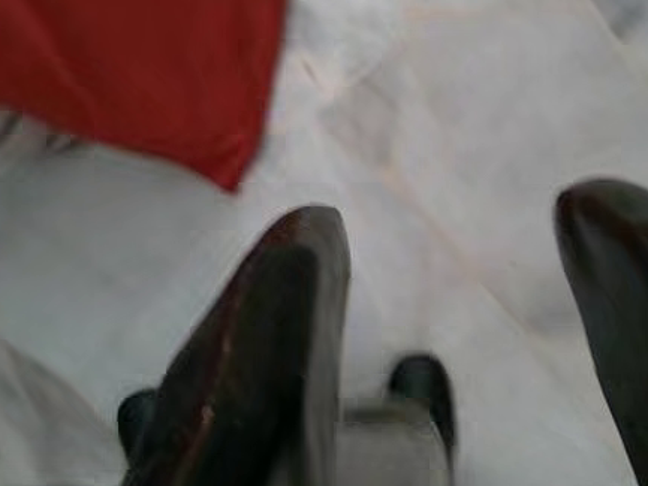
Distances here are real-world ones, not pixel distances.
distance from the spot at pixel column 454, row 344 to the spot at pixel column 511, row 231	13.8 centimetres
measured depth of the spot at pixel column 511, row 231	64.1 centimetres
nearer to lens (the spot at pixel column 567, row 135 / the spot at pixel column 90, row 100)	the spot at pixel column 90, row 100
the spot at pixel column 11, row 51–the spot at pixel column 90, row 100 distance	7.4 centimetres
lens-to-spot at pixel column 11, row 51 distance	48.6 centimetres
